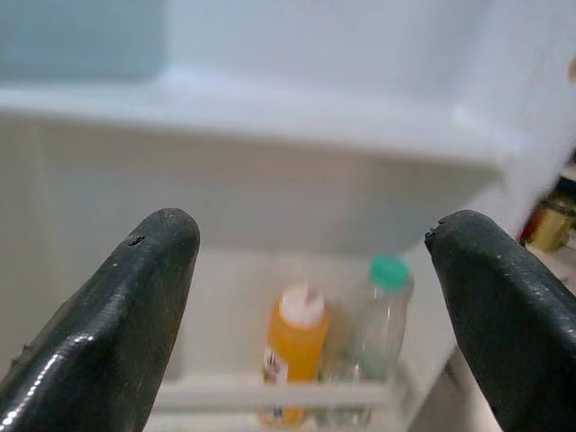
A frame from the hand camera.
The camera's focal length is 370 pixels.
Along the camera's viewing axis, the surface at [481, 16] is 205 millimeters out.
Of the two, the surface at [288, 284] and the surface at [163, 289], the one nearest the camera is the surface at [163, 289].
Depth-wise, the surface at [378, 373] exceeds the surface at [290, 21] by 109 millimeters.
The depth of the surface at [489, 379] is 75 millimeters.
